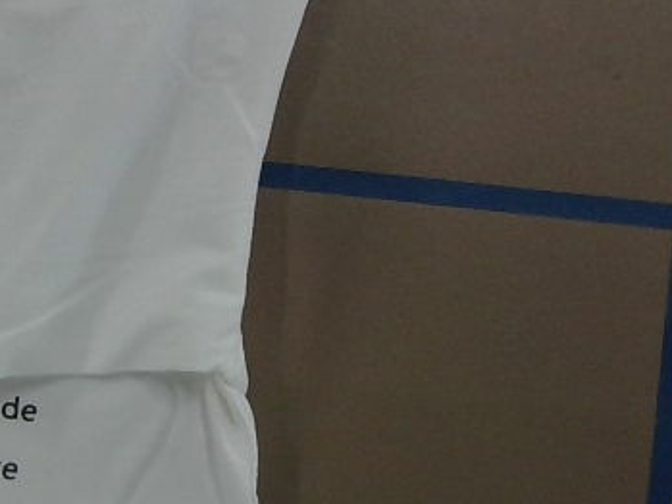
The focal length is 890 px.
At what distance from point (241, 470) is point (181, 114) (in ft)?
0.44

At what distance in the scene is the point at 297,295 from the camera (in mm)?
341

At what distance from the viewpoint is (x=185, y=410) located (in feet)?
1.08

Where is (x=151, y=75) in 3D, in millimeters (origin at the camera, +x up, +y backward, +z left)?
(67, -338, 70)

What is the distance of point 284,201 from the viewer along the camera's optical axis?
0.34m

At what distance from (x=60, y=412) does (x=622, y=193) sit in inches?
9.07

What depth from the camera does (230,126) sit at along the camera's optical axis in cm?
33.7

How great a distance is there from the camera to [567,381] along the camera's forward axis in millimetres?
343

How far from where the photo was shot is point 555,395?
343 millimetres

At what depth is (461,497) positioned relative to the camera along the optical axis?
13.29 inches

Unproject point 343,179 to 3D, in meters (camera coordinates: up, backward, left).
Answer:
(0.028, -0.345, -0.003)

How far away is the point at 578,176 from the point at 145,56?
172 mm

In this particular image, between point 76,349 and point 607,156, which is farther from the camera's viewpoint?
point 607,156

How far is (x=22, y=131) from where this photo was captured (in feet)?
1.10

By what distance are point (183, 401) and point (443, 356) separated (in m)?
0.10

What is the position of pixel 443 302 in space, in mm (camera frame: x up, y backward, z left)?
(-20, -343, -41)

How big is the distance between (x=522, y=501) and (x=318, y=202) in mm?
138

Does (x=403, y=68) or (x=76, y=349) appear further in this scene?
(x=403, y=68)

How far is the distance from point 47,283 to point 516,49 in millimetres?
201

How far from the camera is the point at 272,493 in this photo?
1.095 feet
